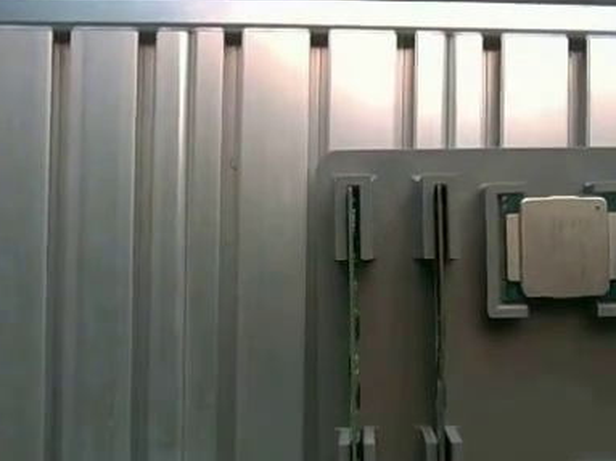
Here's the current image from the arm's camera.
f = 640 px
The true width of the square silver CPU chip at pixel (x=565, y=230) is 3.8 cm.
